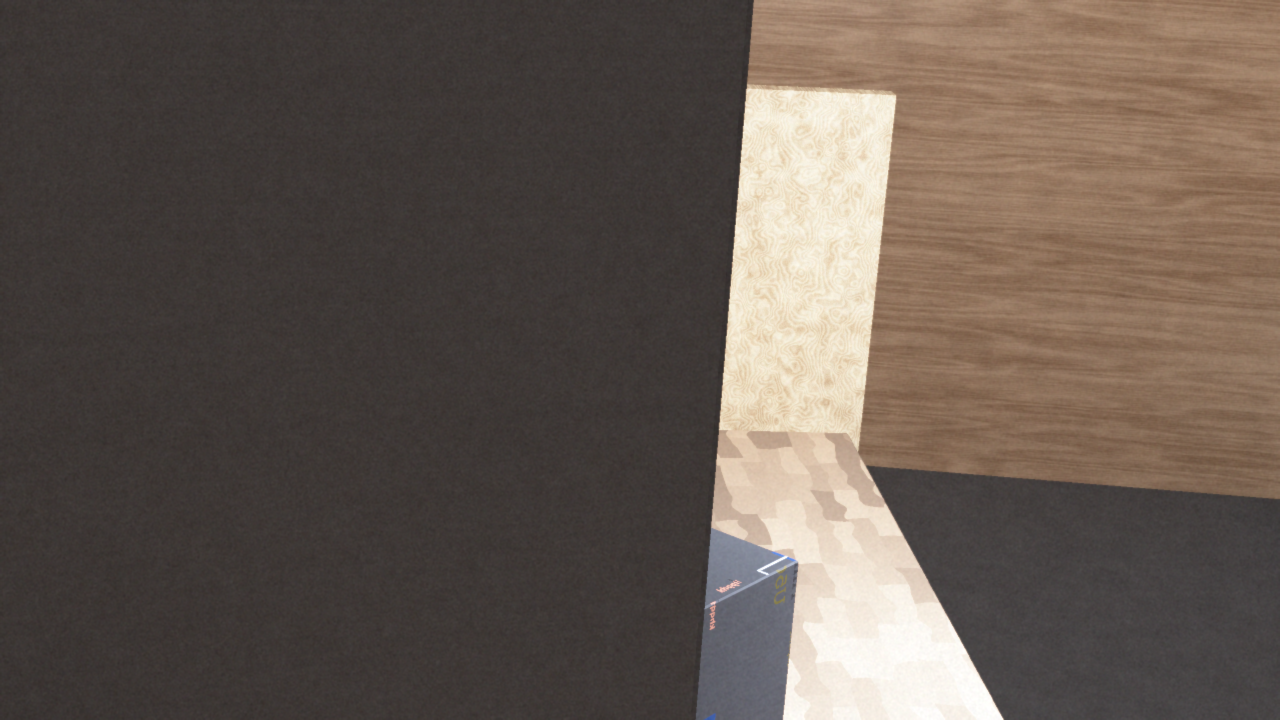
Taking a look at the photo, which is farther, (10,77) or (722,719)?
(722,719)

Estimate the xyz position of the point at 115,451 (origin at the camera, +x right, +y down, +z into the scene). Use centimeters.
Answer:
(-16.5, 2.9, 58.1)

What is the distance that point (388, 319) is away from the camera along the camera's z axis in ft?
1.950

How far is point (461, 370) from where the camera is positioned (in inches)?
23.92

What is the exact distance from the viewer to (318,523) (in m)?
0.610

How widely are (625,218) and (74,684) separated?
0.774ft

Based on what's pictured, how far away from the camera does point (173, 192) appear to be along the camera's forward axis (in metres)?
0.560

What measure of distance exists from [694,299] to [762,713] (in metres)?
0.319

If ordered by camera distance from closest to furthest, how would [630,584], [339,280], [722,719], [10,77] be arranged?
1. [10,77]
2. [339,280]
3. [630,584]
4. [722,719]

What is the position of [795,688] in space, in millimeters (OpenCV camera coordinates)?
(101, 213, 1195)

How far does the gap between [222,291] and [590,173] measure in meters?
0.123

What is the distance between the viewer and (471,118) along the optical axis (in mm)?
581

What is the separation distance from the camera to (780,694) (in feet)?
2.912

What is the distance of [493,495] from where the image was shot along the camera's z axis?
0.626 meters

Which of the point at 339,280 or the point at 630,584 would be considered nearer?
the point at 339,280

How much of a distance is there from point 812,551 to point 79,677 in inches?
33.84

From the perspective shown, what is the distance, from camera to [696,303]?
62.6cm

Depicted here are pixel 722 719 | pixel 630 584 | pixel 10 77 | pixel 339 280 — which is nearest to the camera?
pixel 10 77

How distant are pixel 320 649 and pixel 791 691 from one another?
2.012 feet

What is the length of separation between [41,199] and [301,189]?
0.252 feet

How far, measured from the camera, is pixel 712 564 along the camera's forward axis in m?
0.859

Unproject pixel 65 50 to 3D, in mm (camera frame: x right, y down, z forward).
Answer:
(-167, -90, 538)

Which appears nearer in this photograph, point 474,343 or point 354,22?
point 354,22
